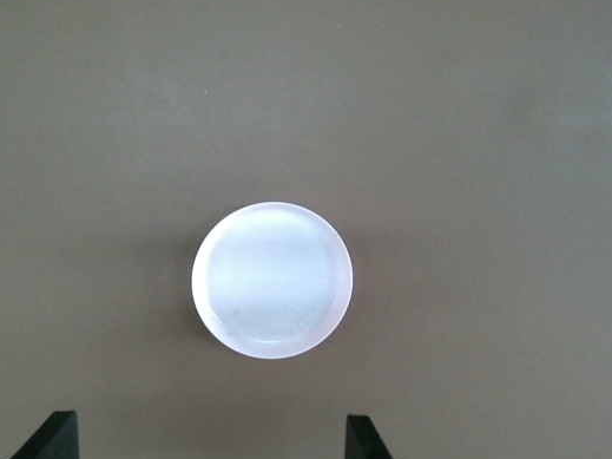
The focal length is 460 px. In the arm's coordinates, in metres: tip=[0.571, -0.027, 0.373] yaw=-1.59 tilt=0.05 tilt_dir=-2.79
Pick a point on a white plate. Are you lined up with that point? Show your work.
White plate: at (272, 269)
Going straight down, the gripper lands at: (227, 257)
Offset right in the picture ≈ 0.053 m
Offset up in the picture ≈ -0.015 m
Picture right, in the arm's axes = (cos(yaw), sin(yaw)) = (cos(-1.59), sin(-1.59)) = (-0.019, -1.000)
Picture up, in the arm's axes = (-sin(yaw), cos(yaw)) = (1.000, -0.019)
Move = offset right × picture right + offset up × picture up = 0.053 × (-0.019, -1.000) + (-0.015) × (1.000, -0.019) = (-0.016, -0.053) m
Goal = tip + move = (0.571, -0.027) + (-0.016, -0.053) = (0.555, -0.080) m
Length of the move = √((-0.016)² + (-0.053)²) = 0.055 m
Lined up (within 0.02 m)? 0.055 ≥ 0.02, so no
